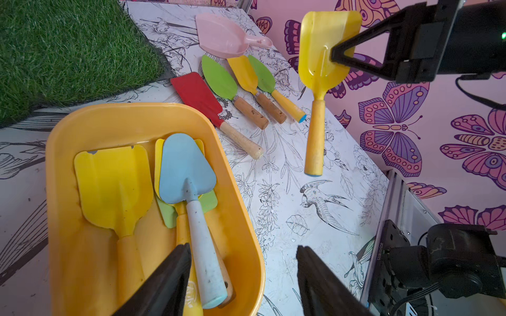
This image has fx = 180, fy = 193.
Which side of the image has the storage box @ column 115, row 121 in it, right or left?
left
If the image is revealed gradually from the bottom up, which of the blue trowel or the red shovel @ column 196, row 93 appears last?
the red shovel
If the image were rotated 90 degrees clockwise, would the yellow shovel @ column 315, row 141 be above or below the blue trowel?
below
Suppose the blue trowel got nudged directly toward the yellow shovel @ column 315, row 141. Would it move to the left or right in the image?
right
